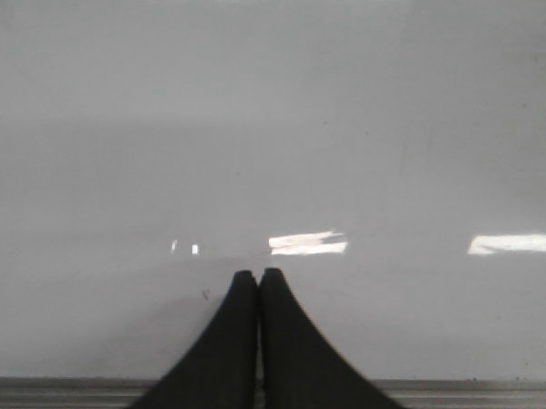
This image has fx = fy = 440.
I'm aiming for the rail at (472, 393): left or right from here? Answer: right
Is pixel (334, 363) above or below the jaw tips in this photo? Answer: below
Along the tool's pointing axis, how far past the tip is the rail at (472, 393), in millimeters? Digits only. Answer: 15
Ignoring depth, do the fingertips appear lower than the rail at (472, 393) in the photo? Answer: no
